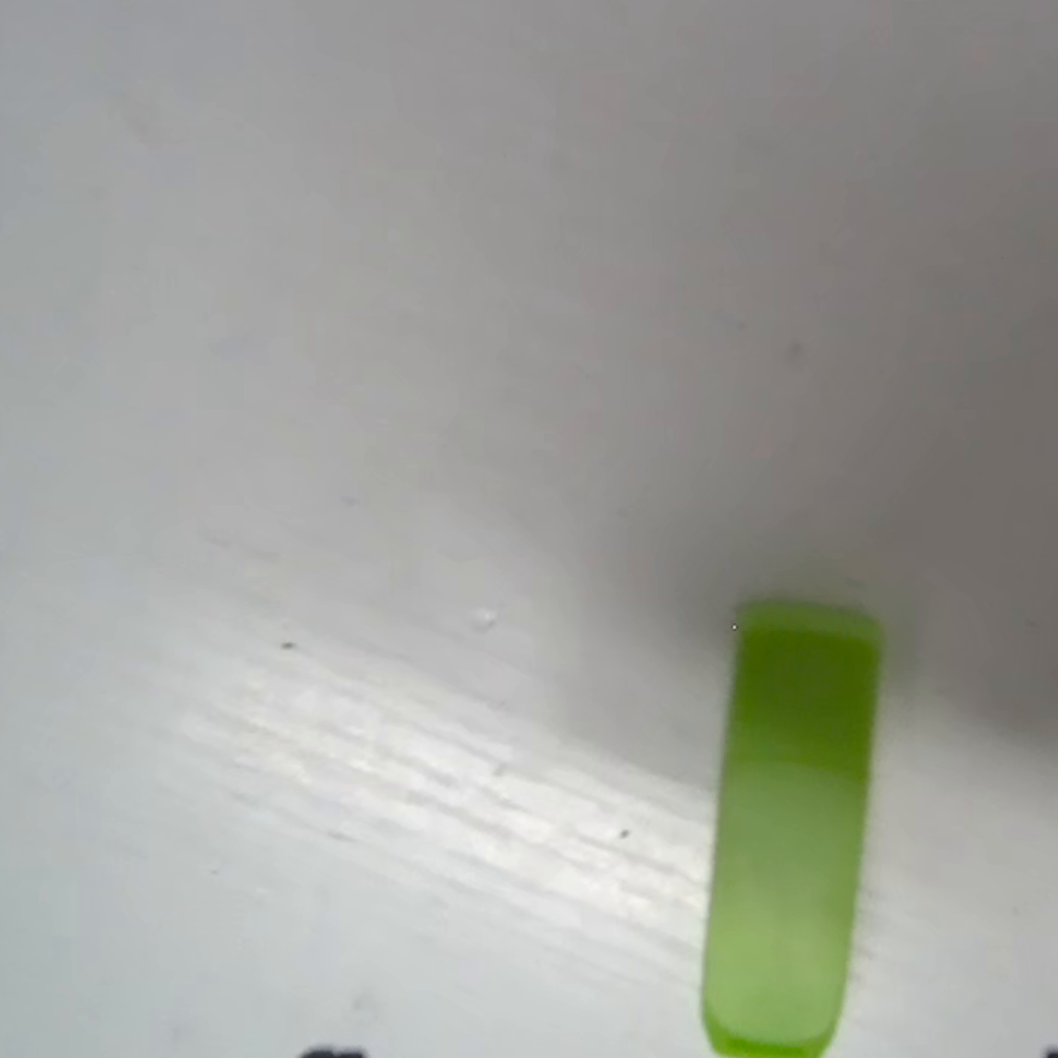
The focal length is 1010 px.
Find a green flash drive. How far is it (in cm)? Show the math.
Position in the image: (800, 712)
Endpoints: (716, 826), (863, 841)
Size in the image = √((863 − 716)² + (841 − 826)²) = 148 px
Real size ≈ 1.8 cm
Distance from the camera = focal length × real size / size in the image = 1010 × 1.8 / 148 = 12.3 cm
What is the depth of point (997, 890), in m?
0.132
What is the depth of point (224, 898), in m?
0.137
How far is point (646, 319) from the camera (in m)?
0.117
